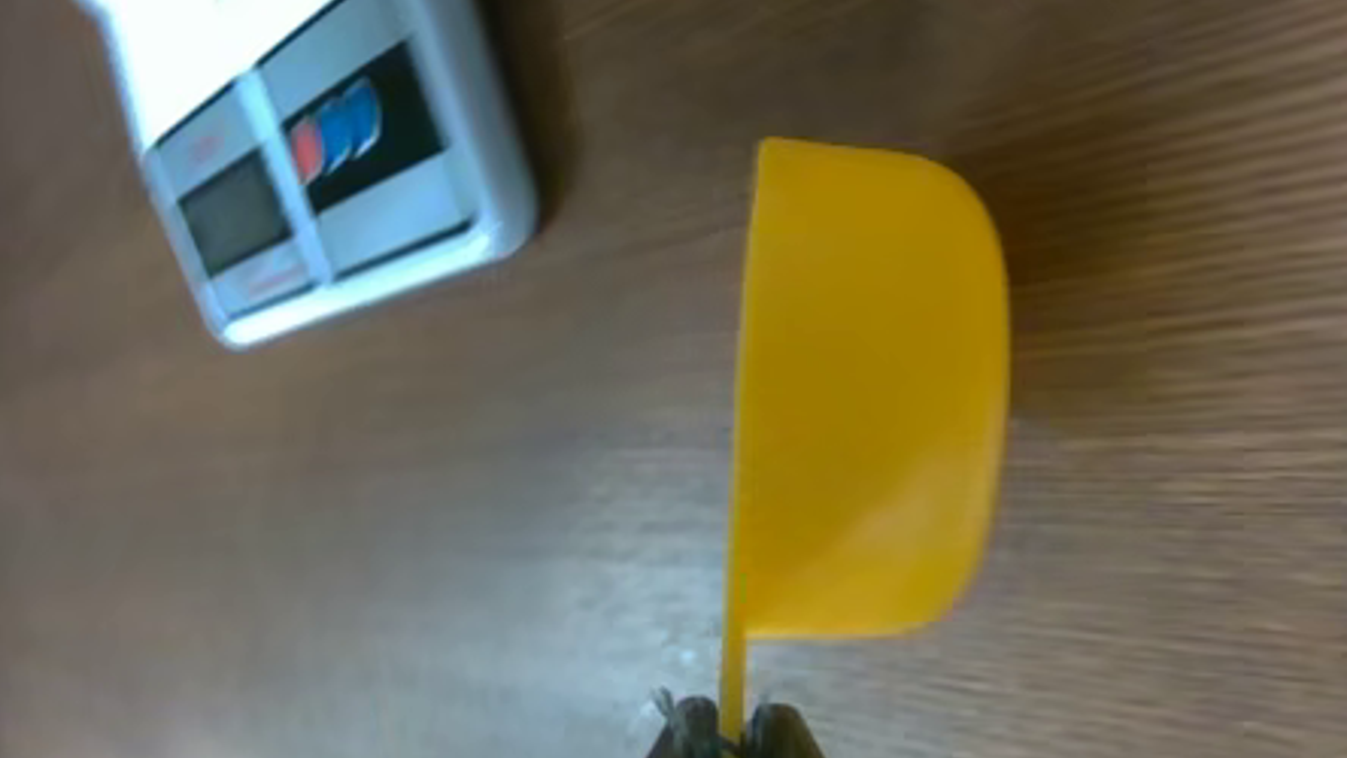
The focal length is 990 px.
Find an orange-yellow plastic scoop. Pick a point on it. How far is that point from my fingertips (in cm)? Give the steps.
Where the fingertips would meet: at (748, 750), depth ≈ 9.5 cm
Orange-yellow plastic scoop: at (875, 280), depth ≈ 10.5 cm
Forward = object depth - fingertip depth = 10.5 - 9.5 = 1.0 cm
Right of the fingertips ≈ 1.4 cm
Down from the fingertips ≈ -4.6 cm
Distance = sqrt(forward^2 + right^2 + down^2) = sqrt(1.0^2 + 1.4^2 + (-4.6)^2) = 4.9 cm
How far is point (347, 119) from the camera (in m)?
0.225
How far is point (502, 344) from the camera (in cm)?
23.9
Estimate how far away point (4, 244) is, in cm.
47.9
